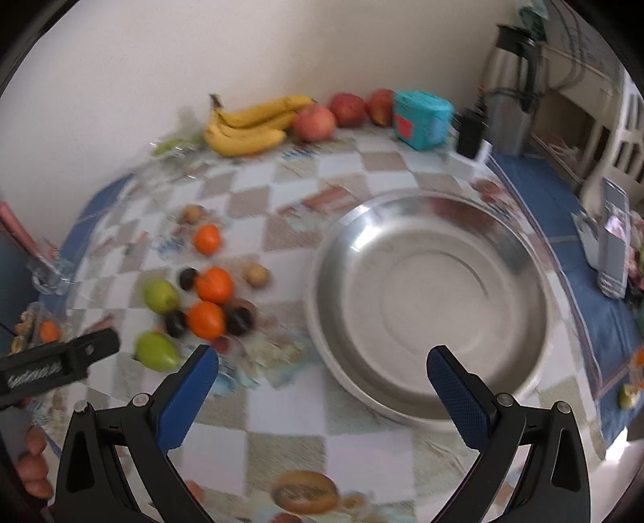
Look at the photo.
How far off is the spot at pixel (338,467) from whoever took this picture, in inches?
Approximately 5.8 in.

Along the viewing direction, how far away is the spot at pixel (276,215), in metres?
Roughly 0.297 m.

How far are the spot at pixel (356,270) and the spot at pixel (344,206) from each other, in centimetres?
roughly 9.3 cm

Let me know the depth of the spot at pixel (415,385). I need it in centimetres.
About 17.4 cm.

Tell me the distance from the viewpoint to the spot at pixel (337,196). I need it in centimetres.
Roughly 29.9 cm from the viewpoint.

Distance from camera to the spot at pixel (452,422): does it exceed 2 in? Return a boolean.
True

